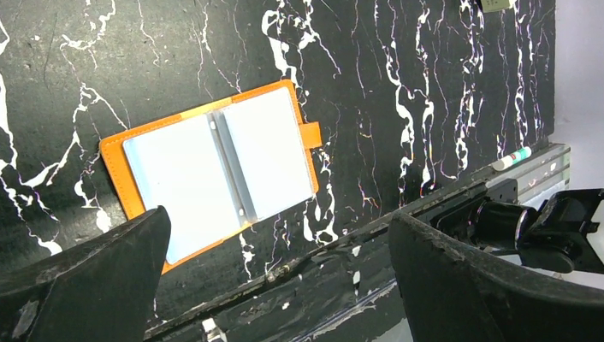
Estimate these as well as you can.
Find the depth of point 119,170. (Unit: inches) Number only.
9.3

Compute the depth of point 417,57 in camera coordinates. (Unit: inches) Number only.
16.1

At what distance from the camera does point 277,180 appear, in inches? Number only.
11.7

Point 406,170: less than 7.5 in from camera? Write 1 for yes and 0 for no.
0

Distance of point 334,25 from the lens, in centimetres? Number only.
33.6

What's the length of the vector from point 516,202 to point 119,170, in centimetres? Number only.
55.2

